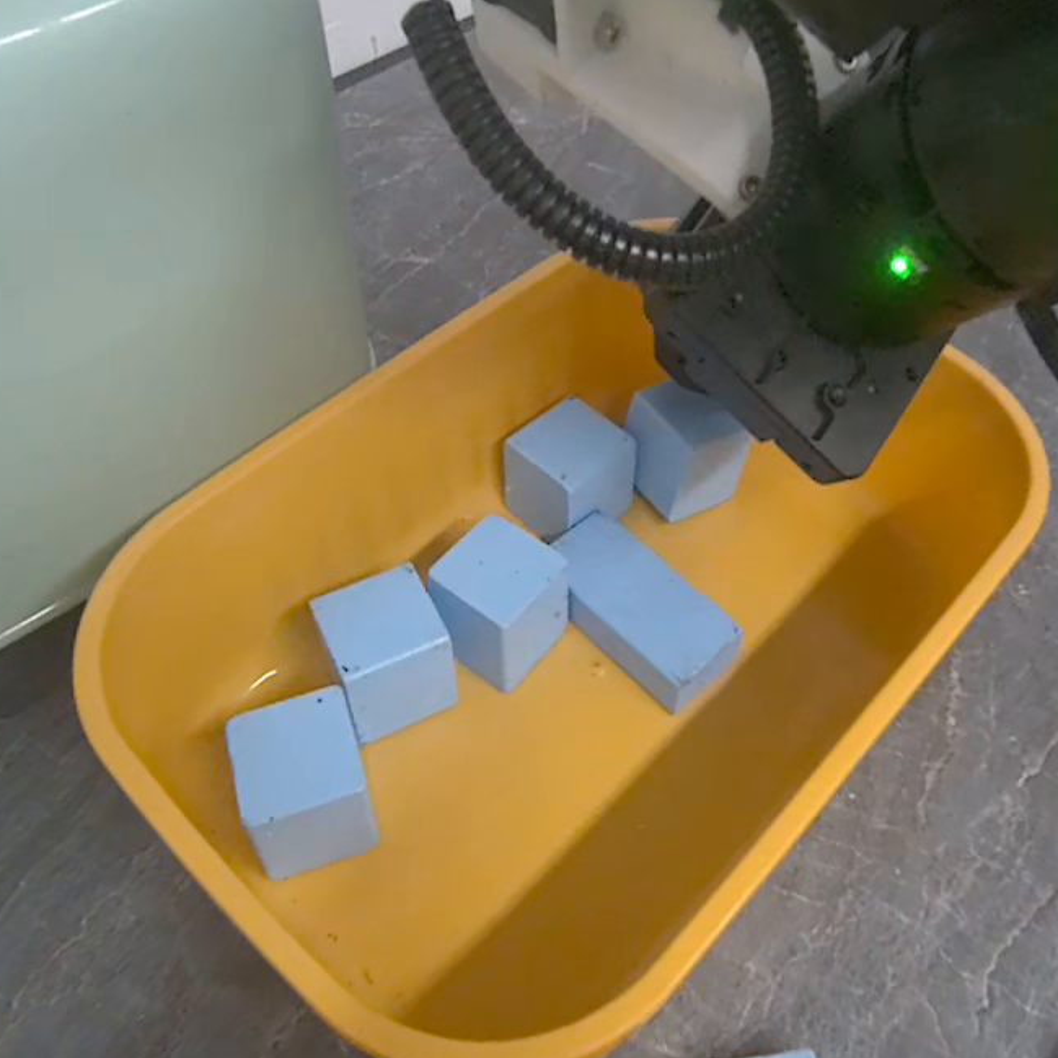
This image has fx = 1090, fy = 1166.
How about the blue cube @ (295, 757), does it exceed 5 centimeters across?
no

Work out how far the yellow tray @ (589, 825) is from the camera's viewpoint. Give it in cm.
29.6 centimeters

